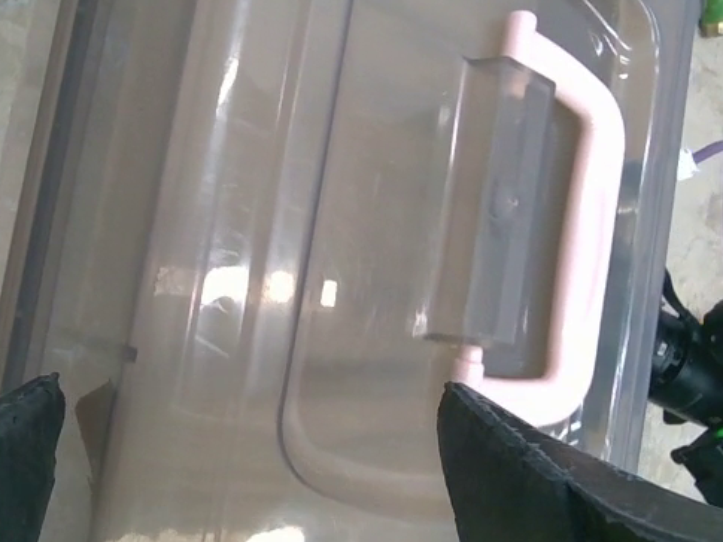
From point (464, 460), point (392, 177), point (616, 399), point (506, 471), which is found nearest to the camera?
point (506, 471)

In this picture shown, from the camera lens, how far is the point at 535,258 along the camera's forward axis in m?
0.203

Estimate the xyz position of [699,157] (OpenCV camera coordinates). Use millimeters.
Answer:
(335, -114, 683)

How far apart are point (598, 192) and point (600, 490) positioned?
0.463 ft

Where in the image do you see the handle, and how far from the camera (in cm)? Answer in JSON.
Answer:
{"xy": [585, 221], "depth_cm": 20.9}

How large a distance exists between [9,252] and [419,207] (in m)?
0.217

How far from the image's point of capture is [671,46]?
0.771 ft

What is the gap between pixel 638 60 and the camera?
0.230 m

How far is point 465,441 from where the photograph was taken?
0.419 ft

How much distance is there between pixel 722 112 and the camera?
716 mm

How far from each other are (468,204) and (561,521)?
0.108 meters

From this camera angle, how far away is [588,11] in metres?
0.223

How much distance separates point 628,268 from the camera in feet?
0.733

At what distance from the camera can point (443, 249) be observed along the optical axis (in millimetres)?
183

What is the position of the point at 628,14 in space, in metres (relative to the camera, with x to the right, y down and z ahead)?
(0.089, -0.086, 0.227)

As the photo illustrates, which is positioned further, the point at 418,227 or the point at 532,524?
the point at 418,227

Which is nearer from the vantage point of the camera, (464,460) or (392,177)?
(464,460)
